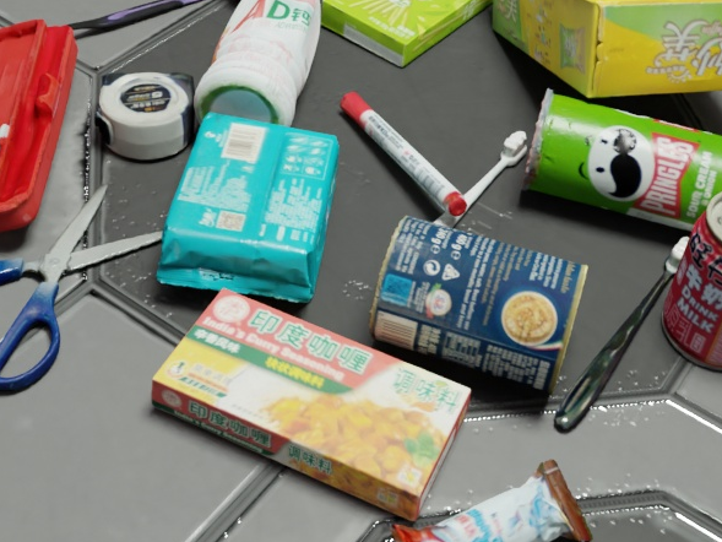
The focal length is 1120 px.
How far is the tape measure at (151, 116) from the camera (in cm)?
77.1
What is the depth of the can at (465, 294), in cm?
64.3
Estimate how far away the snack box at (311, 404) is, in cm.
60.9
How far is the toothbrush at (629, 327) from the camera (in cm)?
68.3
